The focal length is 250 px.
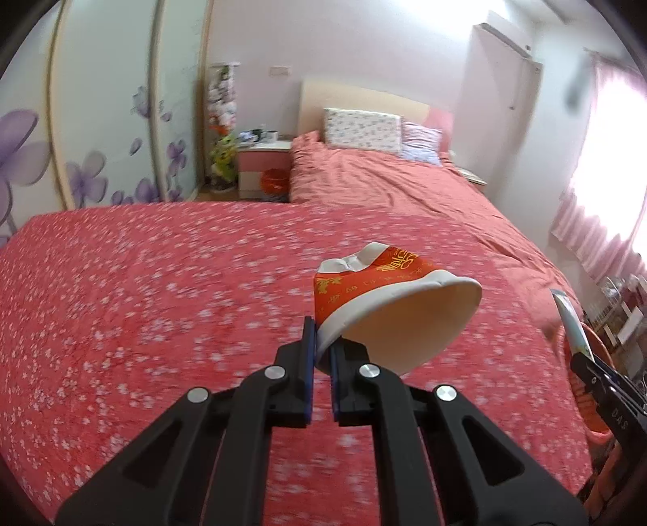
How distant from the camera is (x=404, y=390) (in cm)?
6.6

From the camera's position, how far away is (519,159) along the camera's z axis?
2.009 meters

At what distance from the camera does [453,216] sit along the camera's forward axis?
1.155 meters

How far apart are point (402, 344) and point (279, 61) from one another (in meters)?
2.197

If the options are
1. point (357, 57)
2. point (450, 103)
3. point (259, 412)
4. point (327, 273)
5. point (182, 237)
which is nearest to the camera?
point (259, 412)

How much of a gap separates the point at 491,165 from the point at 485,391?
3.008 m

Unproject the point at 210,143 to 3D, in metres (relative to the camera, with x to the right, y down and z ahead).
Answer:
(-0.948, -1.040, 1.787)

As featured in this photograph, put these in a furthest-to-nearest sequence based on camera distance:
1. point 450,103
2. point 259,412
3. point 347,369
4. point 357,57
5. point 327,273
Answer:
point 450,103, point 357,57, point 327,273, point 347,369, point 259,412

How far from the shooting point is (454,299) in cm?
12.9

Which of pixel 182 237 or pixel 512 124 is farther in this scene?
pixel 512 124

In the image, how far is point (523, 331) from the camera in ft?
0.882

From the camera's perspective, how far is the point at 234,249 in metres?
0.322

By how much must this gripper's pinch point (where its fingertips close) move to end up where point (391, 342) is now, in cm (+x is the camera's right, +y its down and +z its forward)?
(4.2, 1.2, 1.1)

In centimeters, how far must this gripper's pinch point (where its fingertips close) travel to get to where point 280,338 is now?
11.3

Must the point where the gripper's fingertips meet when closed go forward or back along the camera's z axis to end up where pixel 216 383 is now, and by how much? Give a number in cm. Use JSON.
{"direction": "forward", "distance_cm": 5.2}

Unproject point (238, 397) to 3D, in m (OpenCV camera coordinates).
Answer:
(-0.024, 0.039, 0.063)

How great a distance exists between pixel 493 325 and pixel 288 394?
1.055 feet

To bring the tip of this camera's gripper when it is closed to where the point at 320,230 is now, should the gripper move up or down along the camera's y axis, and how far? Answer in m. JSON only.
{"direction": "up", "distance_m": 0.089}

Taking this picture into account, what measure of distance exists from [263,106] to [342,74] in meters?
0.721

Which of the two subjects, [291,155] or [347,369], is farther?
[291,155]

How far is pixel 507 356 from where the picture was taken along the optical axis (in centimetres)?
23.5

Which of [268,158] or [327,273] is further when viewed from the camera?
[268,158]

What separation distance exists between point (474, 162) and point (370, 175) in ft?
5.670

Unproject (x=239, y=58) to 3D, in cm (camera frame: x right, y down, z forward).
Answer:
(-66.8, -166.9, 141.2)

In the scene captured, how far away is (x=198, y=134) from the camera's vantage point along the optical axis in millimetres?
1695

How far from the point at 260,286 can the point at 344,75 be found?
2105mm

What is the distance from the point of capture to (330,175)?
4.170ft
